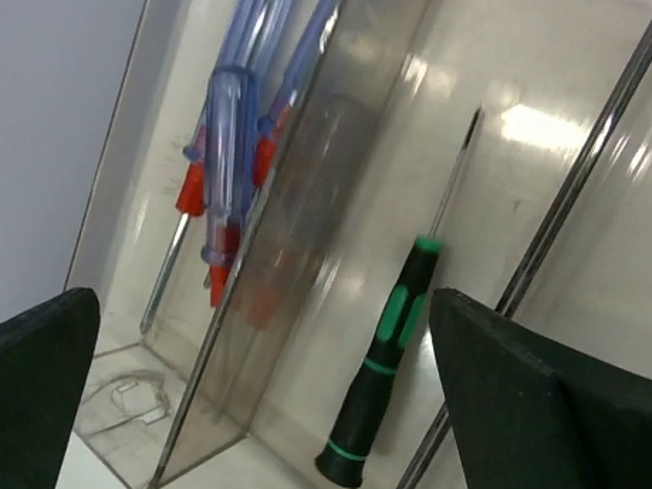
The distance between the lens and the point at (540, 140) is 7.5 inches.
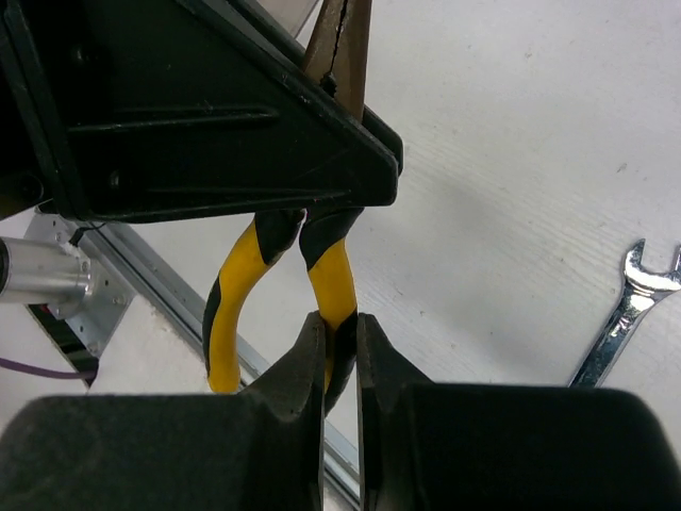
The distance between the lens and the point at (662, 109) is 10.0 inches.
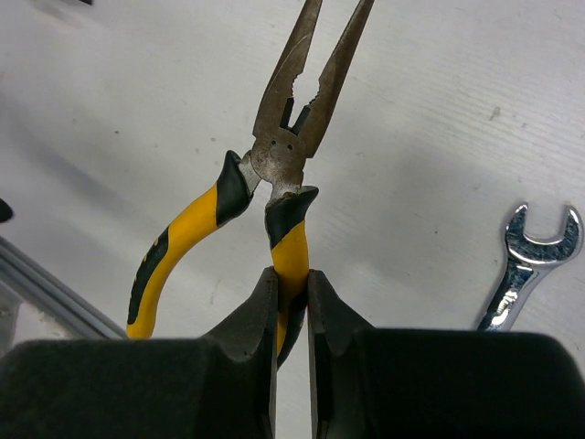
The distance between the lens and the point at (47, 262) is 13.1 inches.
